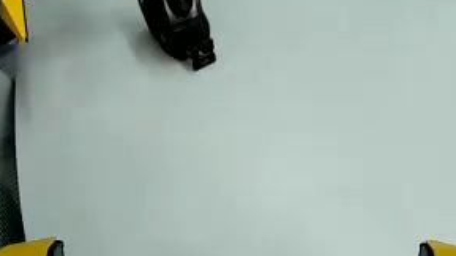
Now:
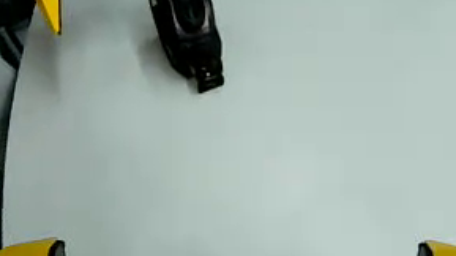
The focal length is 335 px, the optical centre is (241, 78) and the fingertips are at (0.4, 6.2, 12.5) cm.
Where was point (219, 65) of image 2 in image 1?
[210, 44]
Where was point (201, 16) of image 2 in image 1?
[189, 1]
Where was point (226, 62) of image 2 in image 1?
[214, 43]
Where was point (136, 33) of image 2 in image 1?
[126, 29]
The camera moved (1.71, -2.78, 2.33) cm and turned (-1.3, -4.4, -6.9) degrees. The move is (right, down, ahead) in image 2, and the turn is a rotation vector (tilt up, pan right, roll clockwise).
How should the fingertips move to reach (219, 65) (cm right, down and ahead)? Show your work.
Match in image 1: (210, 44)
Lens distortion: small
Corrected for the turn = (210, 44) rotated by (1.3, 4.4, 6.9) degrees = (240, 35)
Shift in y = 35 − 65 = -30 px
Pixels from centre = 35 − 78 = -43 px
Depth = (focal length × move down − pixels from centre × move ahead) ÷ shift = (335 × (-2.78) − (-43) × 2.33) ÷ (-30) = (-931.3 − (-100.19)) ÷ (-30) = -831.11 ÷ (-30) = 27.7 cm
Right of the camera = (x − centre x) × depth ÷ focal length = (219 − 241) × 27.7 ÷ 335 = -1.8 cm
Down from the camera = (y − centre y) × depth ÷ focal length = (65 − 78) × 27.7 ÷ 335 = -1.1 cm
From the fingertips = (right, down, depth) − fingertips = (-1.8, -1.1, 27.7) − (0.4, 6.2, 12.5) = (-2.2, -7.3, 15.2) cm
Is that point where the fingertips would close? no
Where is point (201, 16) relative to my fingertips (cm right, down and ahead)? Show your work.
Match in image 1: (189, 1)
Lens distortion: small
Corrected for the turn = (189, 1) rotated by (1.3, 4.4, 6.9) degrees = (225, -11)
Shift in y = -11 − 16 = -27 px
Pixels from centre = -11 − 78 = -89 px
Depth = (focal length × move down − pixels from centre × move ahead) ÷ shift = (335 × (-2.78) − (-89) × 2.33) ÷ (-27) = (-931.3 − (-207.37)) ÷ (-27) = -723.93 ÷ (-27) = 26.8 cm
Right of the camera = (x − centre x) × depth ÷ focal length = (201 − 241) × 26.8 ÷ 335 = -3.2 cm
Down from the camera = (y − centre y) × depth ÷ focal length = (16 − 78) × 26.8 ÷ 335 = -5.0 cm
From the fingertips = (right, down, depth) − fingertips = (-3.2, -5.0, 26.8) − (0.4, 6.2, 12.5) = (-3.6, -11.2, 14.3) cm
Is that point where the fingertips would close? no
